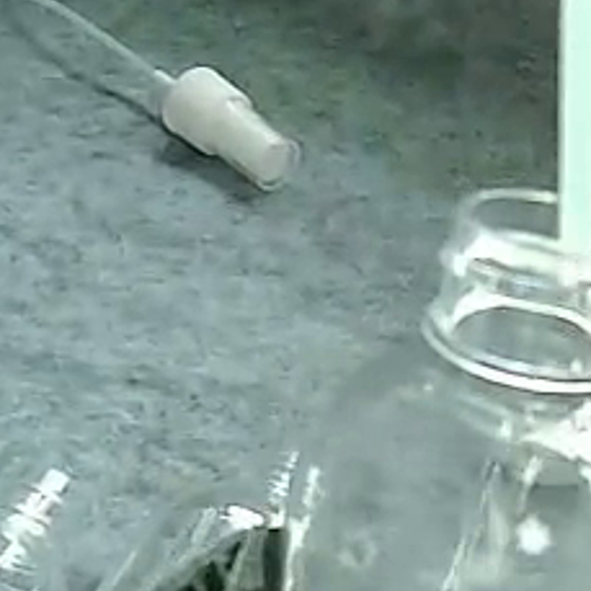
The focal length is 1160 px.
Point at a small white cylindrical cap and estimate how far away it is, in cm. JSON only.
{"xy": [207, 112], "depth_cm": 35.1}
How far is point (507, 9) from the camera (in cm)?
47.6
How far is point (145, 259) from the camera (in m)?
0.323
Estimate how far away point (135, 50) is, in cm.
40.7
